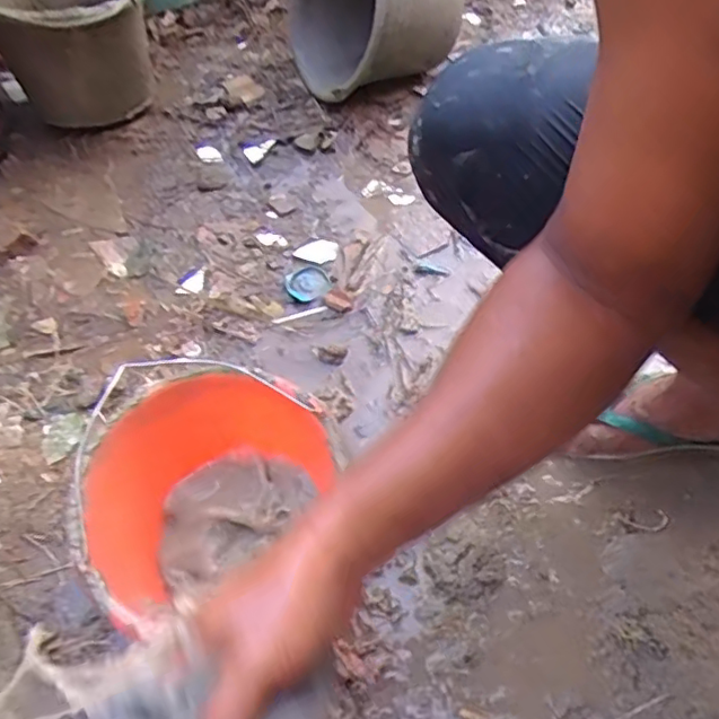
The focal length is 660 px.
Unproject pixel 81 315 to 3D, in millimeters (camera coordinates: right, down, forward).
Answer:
(-365, -58, 866)

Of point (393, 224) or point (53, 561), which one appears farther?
point (393, 224)

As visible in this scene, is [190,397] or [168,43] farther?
[168,43]

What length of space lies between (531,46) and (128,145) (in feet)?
2.641

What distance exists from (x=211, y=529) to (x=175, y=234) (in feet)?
1.547

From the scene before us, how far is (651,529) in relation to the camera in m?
0.666

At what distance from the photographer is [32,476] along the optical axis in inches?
28.98

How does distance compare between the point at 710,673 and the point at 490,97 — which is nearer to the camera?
the point at 490,97

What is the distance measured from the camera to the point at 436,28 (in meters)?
1.092

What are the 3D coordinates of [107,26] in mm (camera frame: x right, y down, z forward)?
(-388, -513, 1014)

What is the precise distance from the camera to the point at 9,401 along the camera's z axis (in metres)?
0.793

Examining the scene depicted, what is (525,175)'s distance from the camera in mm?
458

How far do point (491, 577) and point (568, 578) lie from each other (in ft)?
0.242

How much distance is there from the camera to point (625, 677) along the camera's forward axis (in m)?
0.586

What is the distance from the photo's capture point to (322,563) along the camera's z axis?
36.2 centimetres

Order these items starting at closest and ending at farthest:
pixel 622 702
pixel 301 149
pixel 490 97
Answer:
pixel 490 97, pixel 622 702, pixel 301 149

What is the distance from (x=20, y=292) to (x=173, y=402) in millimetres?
413

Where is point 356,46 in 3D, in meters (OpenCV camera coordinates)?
(-0.007, -0.646, 1.362)

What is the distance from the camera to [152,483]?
644 mm

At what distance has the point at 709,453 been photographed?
70.5cm

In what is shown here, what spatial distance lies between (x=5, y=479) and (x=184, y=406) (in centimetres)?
26.4

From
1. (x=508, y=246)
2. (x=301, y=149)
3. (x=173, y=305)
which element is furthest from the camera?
(x=301, y=149)

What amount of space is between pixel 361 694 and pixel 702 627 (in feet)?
1.038
